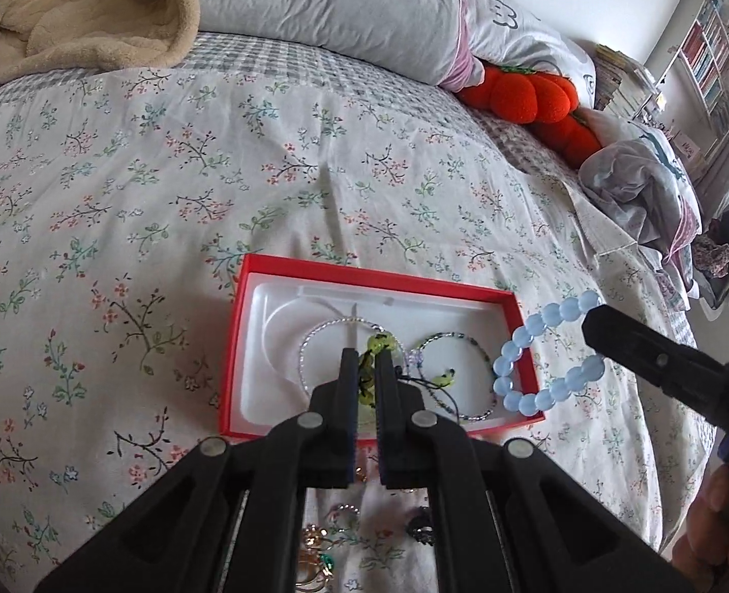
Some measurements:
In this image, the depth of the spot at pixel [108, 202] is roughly 7.4 inches.
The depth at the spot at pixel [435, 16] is 16.0 inches.
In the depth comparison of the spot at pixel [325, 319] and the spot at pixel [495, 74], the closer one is the spot at pixel [325, 319].
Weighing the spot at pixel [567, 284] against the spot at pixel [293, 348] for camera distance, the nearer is the spot at pixel [293, 348].
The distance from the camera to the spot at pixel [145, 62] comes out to 8.4 inches.
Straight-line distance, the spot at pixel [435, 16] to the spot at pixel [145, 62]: 20.1 inches.
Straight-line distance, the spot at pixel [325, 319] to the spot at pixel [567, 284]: 13.3 inches.
